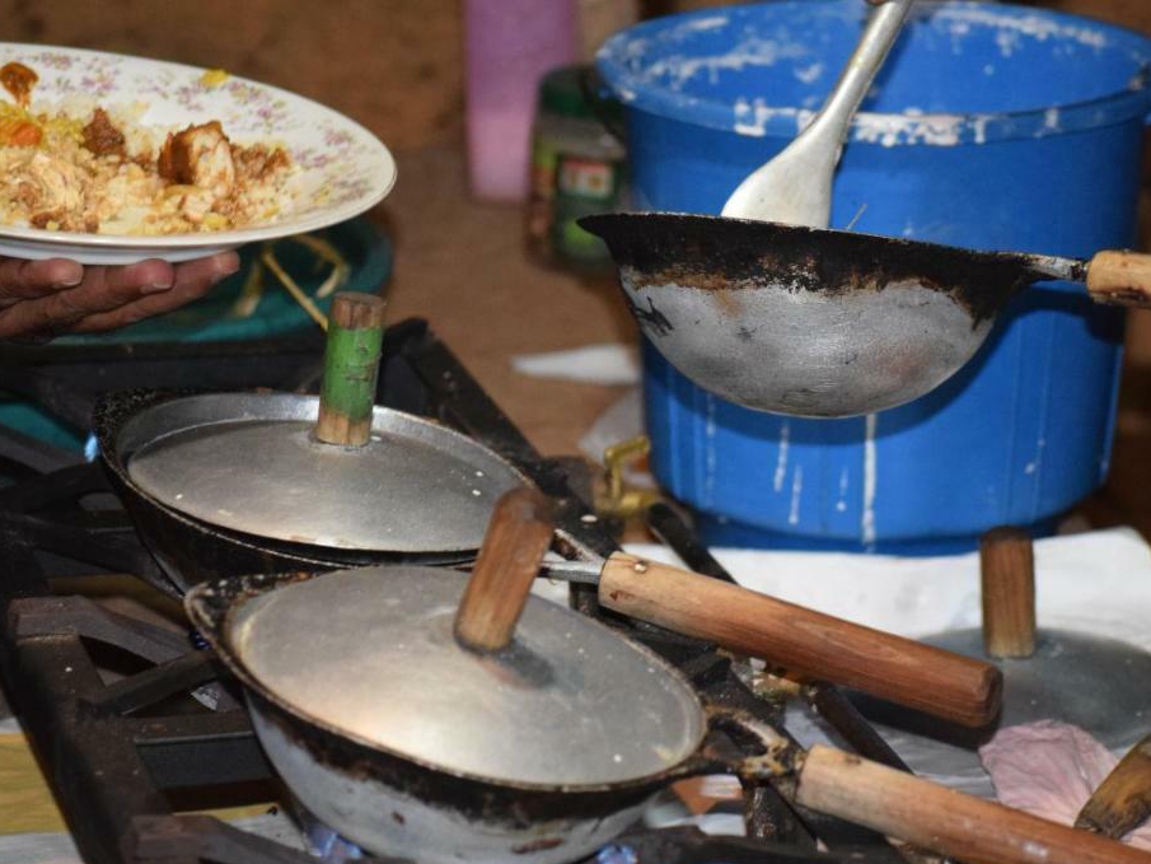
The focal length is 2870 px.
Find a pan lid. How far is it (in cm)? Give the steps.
Position in the image: (459, 690)
Endpoints: (228, 625), (700, 736)
Size in pixels = √((700 - 228)² + (736 - 625)²) = 485 px
True size ≈ 18.1 cm
Distance from the camera = focal length × true size / size in pixels = 2870 × 18.1 / 485 = 107.1 cm
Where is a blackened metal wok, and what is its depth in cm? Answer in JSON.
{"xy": [859, 306], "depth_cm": 126.9}
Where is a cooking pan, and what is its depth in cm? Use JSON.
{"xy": [561, 732], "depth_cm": 105.9}
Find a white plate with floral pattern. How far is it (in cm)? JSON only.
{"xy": [120, 85], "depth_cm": 155.5}
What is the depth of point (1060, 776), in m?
1.444
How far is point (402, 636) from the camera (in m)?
1.084
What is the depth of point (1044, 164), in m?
1.642
